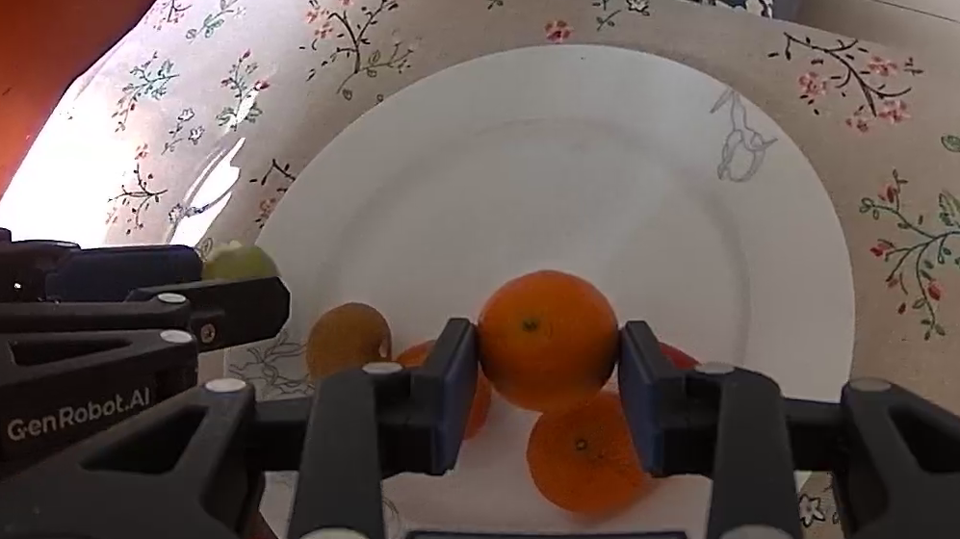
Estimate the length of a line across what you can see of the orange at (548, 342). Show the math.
Physical size ~ 2.8 cm
Endpoints: (548, 270), (548, 410)
Size in the image = 410 - 270 = 140 px
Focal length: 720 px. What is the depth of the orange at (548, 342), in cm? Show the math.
Depth = focal length * physical size / size in the image = 720 * 2.8 / 140 = 14.4 cm
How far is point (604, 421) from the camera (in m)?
0.172
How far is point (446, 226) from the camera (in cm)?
24.9
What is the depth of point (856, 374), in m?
0.189
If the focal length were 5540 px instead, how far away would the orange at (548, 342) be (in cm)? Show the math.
Depth = focal length * physical size / size in the image = 5540 * 2.8 / 140 = 110.8 cm
